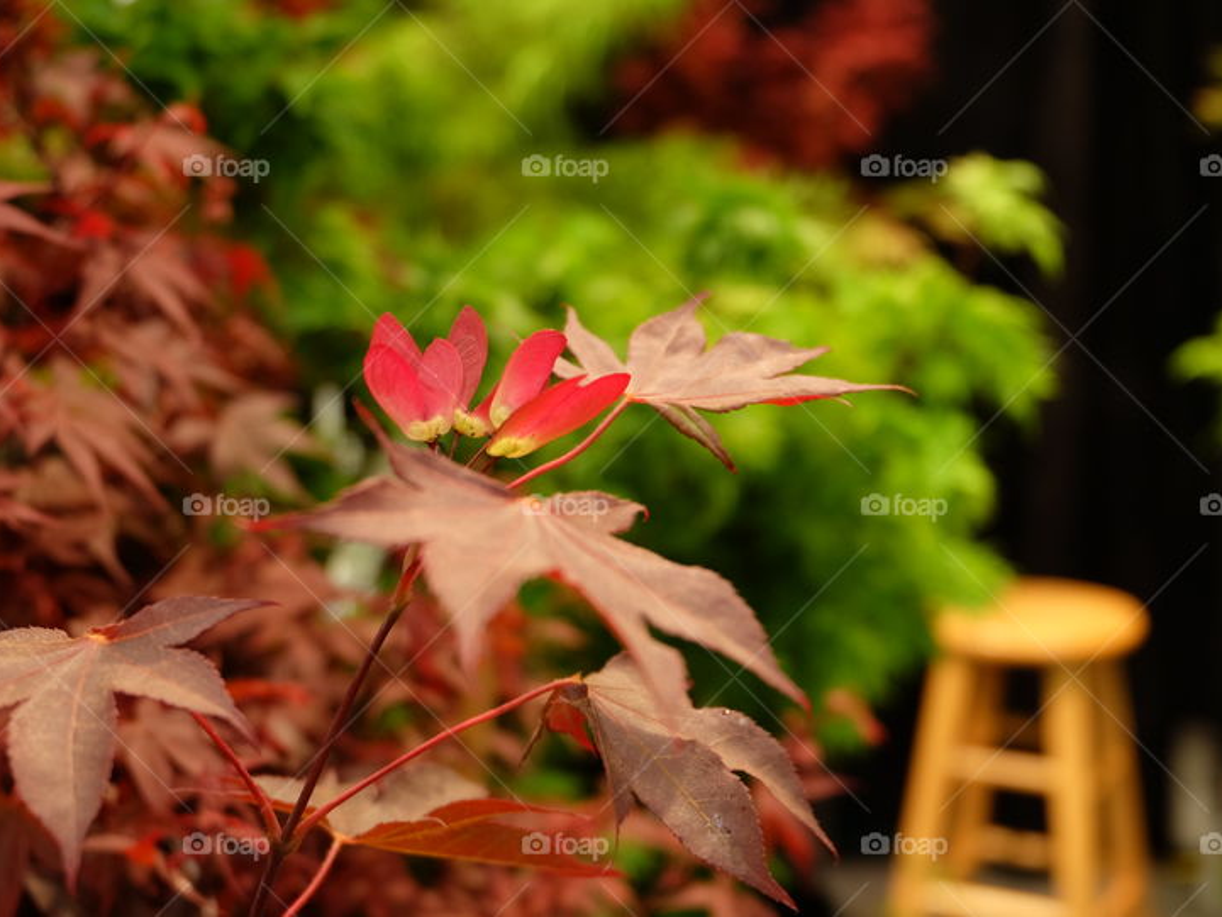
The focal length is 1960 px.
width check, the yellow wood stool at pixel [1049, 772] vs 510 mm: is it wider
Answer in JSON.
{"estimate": false}
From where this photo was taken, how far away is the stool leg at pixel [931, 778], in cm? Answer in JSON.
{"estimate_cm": 285.0}
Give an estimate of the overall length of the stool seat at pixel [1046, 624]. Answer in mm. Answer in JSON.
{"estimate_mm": 307}
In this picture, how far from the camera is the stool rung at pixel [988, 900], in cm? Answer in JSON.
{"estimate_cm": 282.0}
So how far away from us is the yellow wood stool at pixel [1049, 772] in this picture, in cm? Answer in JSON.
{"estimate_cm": 291.5}
